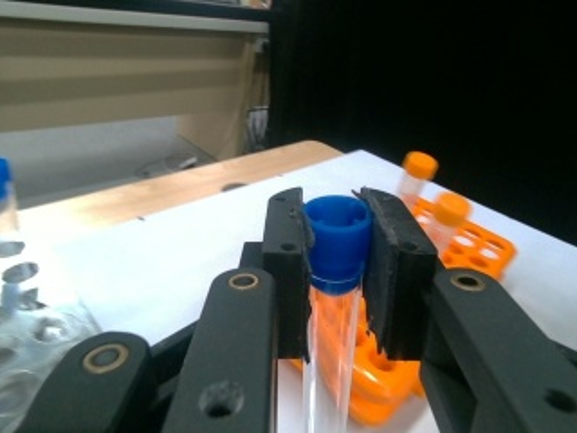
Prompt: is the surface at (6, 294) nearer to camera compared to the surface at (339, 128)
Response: Yes.

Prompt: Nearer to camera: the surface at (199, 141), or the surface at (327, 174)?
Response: The surface at (327, 174).

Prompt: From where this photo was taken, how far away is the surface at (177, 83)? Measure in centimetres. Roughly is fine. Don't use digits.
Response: One hundred sixty-five centimetres.

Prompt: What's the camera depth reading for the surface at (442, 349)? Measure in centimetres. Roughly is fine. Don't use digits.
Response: Seven centimetres.

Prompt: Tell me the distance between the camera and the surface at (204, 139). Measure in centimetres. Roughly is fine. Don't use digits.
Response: Two hundred eleven centimetres.

